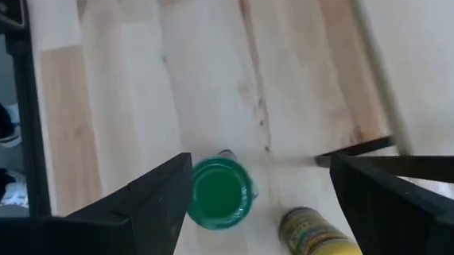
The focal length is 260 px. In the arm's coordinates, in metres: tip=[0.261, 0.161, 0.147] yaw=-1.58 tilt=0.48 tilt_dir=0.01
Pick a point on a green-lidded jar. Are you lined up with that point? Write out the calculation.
Green-lidded jar: at (219, 192)
Spot straight below the gripper: (250, 156)
Error right in the picture ≈ -0.023 m
Error up in the picture ≈ -0.019 m
Picture right, in the arm's axes = (cos(yaw), sin(yaw)) = (cos(-1.58), sin(-1.58)) = (-0.009, -1.000)
Picture up, in the arm's axes = (-sin(yaw), cos(yaw)) = (1.000, -0.009)
Move = error right × picture right + error up × picture up = -0.023 × (-0.009, -1.000) + (-0.019) × (1.000, -0.009) = (-0.019, 0.023) m
Target = tip + move = (0.261, 0.161) + (-0.019, 0.023) = (0.242, 0.184) m
Length of the move = √((-0.019)² + 0.023²) = 0.030 m
Lined up (within 0.02 m)? 0.030 ≥ 0.02, so no
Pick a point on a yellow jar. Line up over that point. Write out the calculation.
Yellow jar: at (316, 234)
Spot straight below the gripper: (250, 156)
Error right in the picture ≈ 0.048 m
Error up in the picture ≈ -0.057 m
Picture right, in the arm's axes = (cos(yaw), sin(yaw)) = (cos(-1.58), sin(-1.58)) = (-0.009, -1.000)
Picture up, in the arm's axes = (-sin(yaw), cos(yaw)) = (1.000, -0.009)
Move = error right × picture right + error up × picture up = 0.048 × (-0.009, -1.000) + (-0.057) × (1.000, -0.009) = (-0.057, -0.047) m
Target = tip + move = (0.261, 0.161) + (-0.057, -0.047) = (0.204, 0.114) m
Length of the move = √((-0.057)² + (-0.047)²) = 0.074 m
Lined up already (within 0.02 m)? 0.074 ≥ 0.02, so no
